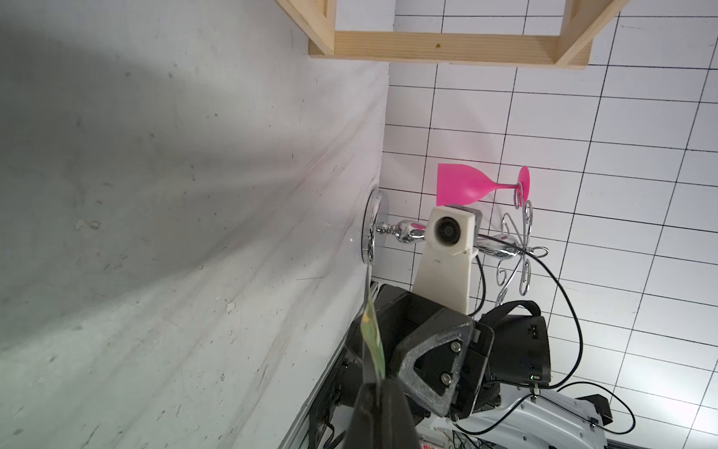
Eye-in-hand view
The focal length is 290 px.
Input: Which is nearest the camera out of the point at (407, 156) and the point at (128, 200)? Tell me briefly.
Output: The point at (128, 200) is nearer the lens.
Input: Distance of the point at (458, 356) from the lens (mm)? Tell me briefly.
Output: The depth is 189 mm.
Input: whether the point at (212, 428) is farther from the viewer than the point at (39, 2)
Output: Yes
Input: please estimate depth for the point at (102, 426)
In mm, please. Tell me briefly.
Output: 134 mm from the camera.
